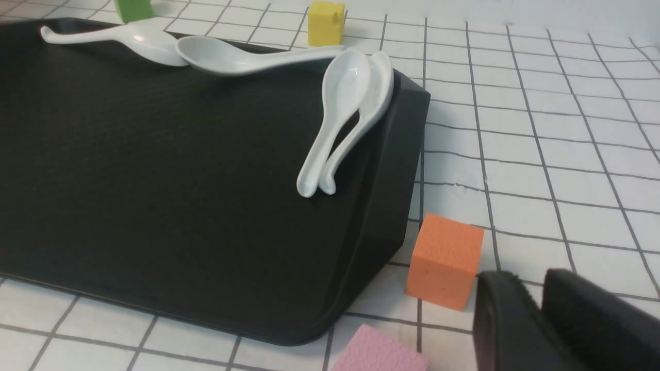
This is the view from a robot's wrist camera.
> How do pixel (496,34) and pixel (60,252) compare, which is closer to the camera?
pixel (60,252)
> does the camera sit more than 120 mm from pixel (358,251)
Write 1 for yes and 0 for no.
1
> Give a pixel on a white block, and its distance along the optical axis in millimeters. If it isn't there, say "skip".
skip
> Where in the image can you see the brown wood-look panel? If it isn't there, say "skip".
skip
> Please verify whether the lens is less than 100 mm from the pink block. Write 1 for yes and 0 for no. If it isn't there, say "skip".
0
